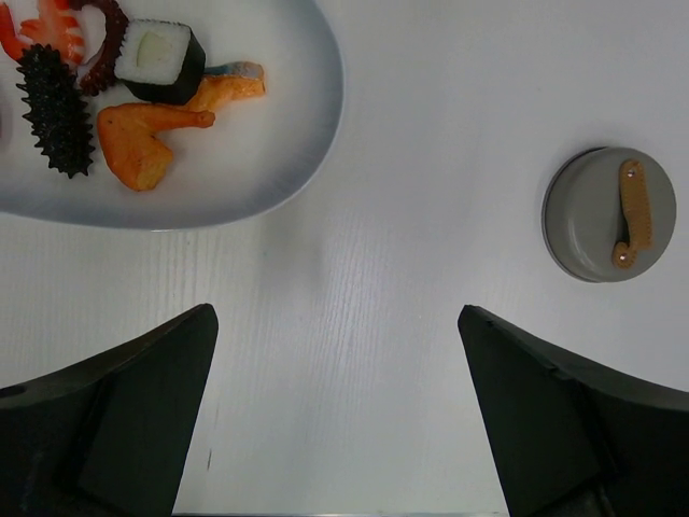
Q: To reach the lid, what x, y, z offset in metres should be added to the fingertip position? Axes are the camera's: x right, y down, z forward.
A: (0.203, -0.064, 0.166)
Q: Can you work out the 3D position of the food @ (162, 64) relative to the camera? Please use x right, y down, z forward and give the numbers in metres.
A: (-0.106, -0.114, 0.238)
